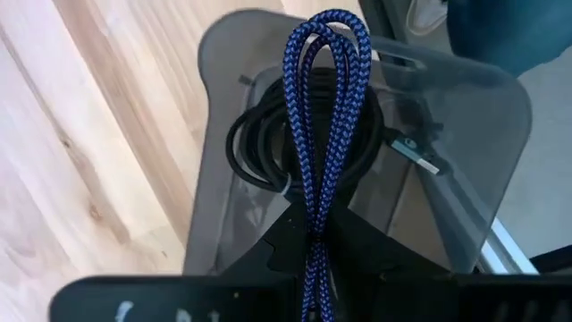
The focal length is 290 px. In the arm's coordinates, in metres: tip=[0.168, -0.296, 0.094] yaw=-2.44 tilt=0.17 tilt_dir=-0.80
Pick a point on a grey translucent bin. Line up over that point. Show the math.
Grey translucent bin: pixel (407, 209)
Spot straight below the gripper: (304, 164)
Error right in the picture ~ 0.075 m
Error up in the picture ~ -0.031 m
Picture right, in the arm's axes = (cos(yaw), sin(yaw)) = (cos(-2.44), sin(-2.44)) = (-0.764, -0.645)
Picture up, in the arm's axes = (-sin(yaw), cos(yaw)) = (0.645, -0.764)
Move = error right * picture right + error up * picture up = 0.075 * (-0.764, -0.645) + (-0.031) * (0.645, -0.764) = (-0.077, -0.025) m
Goal = tip + move = (0.168, -0.296) + (-0.077, -0.025) = (0.091, -0.321) m
Length of the move = sqrt((-0.077)**2 + (-0.025)**2) = 0.081 m
Lined up already (within 0.02 m)? 0.081 >= 0.02, so no
